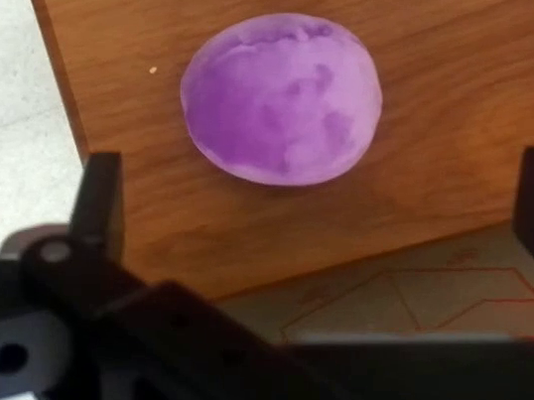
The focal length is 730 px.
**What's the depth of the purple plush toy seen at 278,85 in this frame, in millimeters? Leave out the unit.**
233

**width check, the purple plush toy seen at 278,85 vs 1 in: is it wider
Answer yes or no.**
yes

